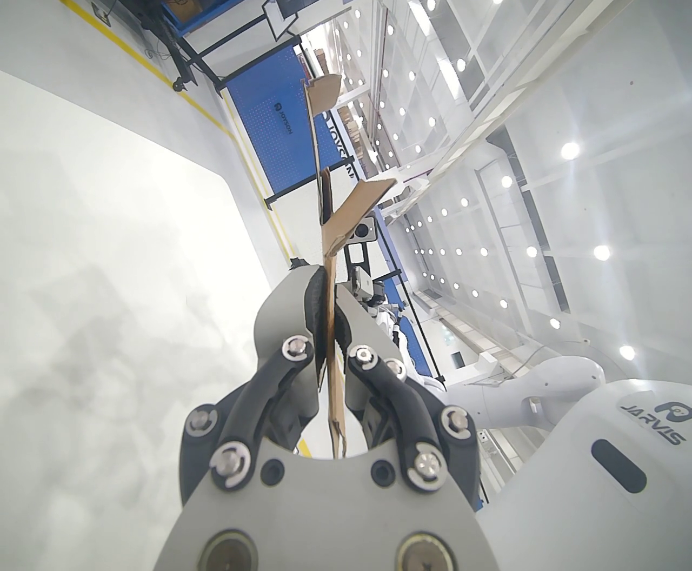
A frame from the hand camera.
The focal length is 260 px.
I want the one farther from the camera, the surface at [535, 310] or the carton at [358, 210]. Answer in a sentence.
The surface at [535, 310] is farther.
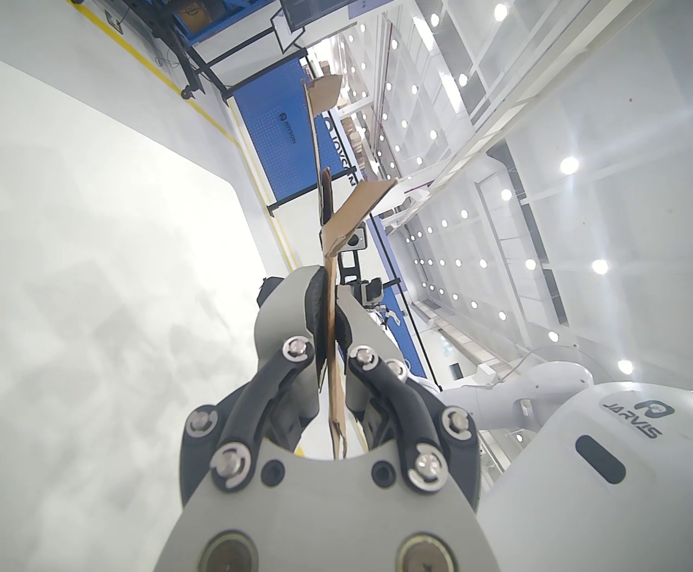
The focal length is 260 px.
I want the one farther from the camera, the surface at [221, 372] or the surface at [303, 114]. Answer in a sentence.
The surface at [303, 114] is farther.
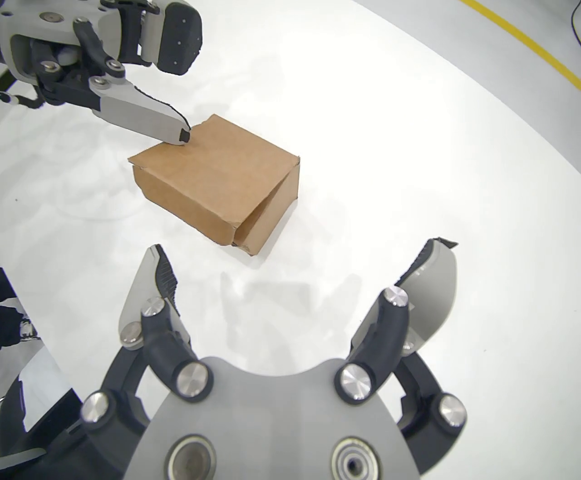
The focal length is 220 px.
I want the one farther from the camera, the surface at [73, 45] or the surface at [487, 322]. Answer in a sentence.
The surface at [487, 322] is farther.
